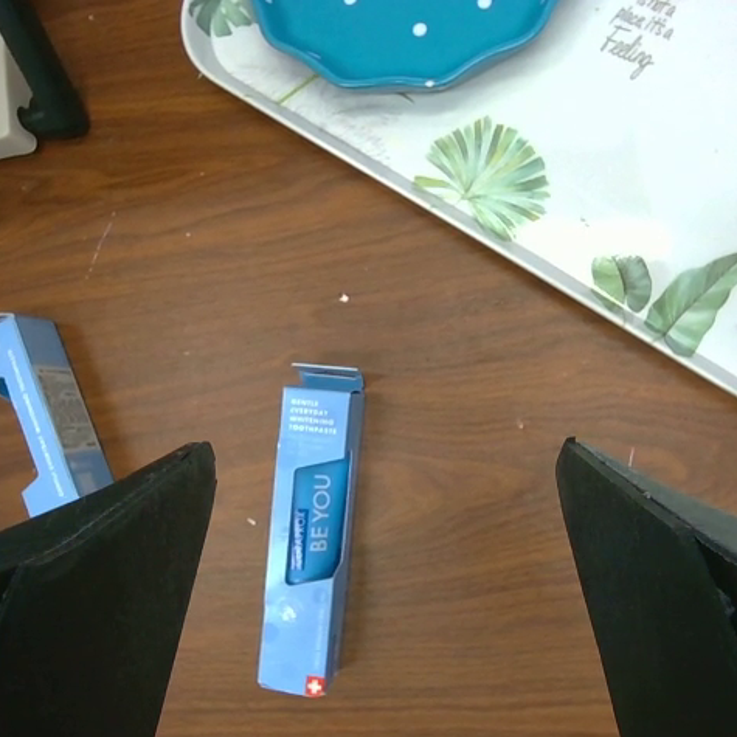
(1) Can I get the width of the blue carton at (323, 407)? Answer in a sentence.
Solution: Width-wise, the blue carton at (323, 407) comes in at 4.5 cm.
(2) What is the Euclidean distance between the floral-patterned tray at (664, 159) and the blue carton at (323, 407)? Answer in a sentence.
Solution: Going straight from the floral-patterned tray at (664, 159) to the blue carton at (323, 407) covers 22.0 cm.
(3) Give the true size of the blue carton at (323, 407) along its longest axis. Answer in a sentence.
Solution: Taking its longest dimension, the blue carton at (323, 407) measures about 17.2 cm.
